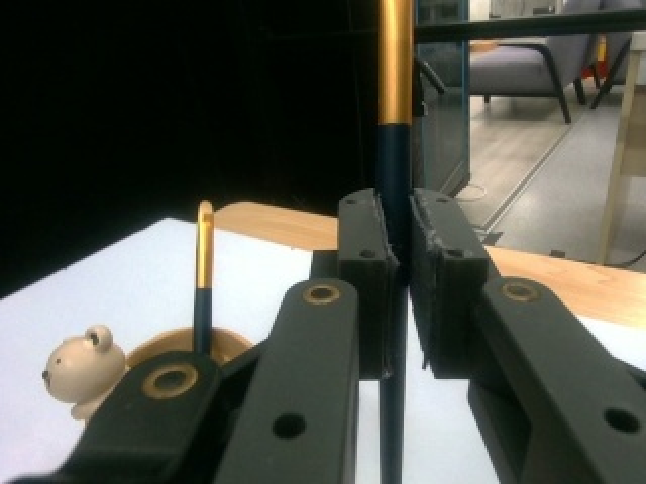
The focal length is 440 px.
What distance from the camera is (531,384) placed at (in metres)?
0.054

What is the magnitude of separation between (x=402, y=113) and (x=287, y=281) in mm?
297

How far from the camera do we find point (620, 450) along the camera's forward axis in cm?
4.2

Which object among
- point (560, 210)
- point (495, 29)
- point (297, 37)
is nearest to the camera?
point (495, 29)

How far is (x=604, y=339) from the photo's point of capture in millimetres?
256

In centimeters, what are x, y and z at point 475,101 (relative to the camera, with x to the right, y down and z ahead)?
(132.9, -122.0, 370.4)

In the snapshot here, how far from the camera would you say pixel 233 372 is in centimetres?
6.8

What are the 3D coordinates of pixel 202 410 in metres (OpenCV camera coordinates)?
(-0.014, 0.020, 0.054)

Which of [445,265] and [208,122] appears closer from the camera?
[445,265]

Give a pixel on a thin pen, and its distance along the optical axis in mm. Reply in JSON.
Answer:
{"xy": [394, 152], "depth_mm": 89}

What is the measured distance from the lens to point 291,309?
0.225 ft

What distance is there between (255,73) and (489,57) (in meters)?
2.321

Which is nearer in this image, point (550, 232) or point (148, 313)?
point (148, 313)

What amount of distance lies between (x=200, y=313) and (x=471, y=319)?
0.483 ft

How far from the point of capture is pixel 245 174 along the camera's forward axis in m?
1.460

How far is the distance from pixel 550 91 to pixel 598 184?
3.956 feet

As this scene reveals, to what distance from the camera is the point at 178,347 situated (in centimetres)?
20.7

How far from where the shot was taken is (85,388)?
166mm
